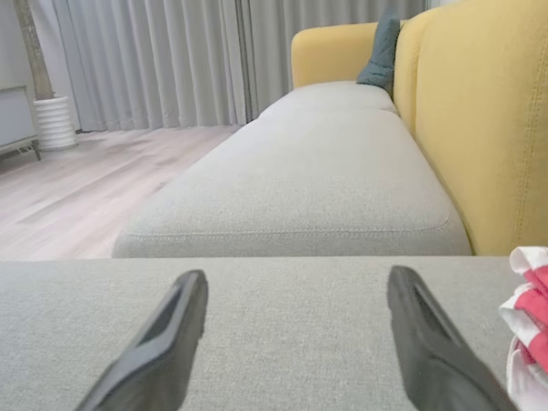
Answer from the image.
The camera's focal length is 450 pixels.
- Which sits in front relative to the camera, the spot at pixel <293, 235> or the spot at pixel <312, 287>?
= spot at pixel <312, 287>
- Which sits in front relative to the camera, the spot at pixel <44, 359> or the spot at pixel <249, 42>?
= spot at pixel <44, 359>
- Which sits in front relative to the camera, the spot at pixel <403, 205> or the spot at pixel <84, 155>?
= spot at pixel <403, 205>
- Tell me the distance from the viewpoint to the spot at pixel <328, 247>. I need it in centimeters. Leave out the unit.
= 64
